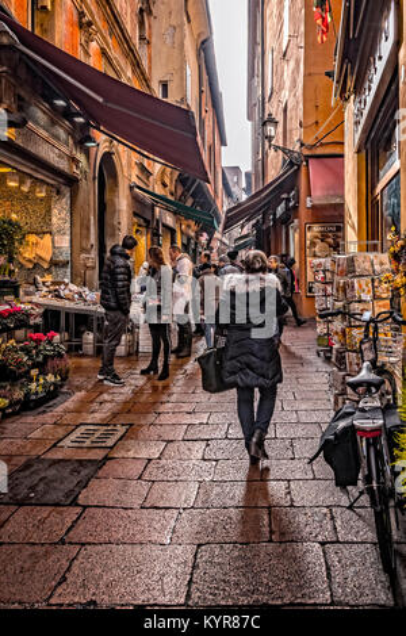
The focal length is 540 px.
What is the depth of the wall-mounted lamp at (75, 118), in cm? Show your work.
Edge pixels: (67, 115), (86, 120)
Physical size ≈ 34.8 cm
Apparent size = √((86 − 67)² + (120 − 115)²) = 20 px
Distance from the camera = focal length × physical size / apparent size = 540 × 34.8 / 20 = 939.6 cm
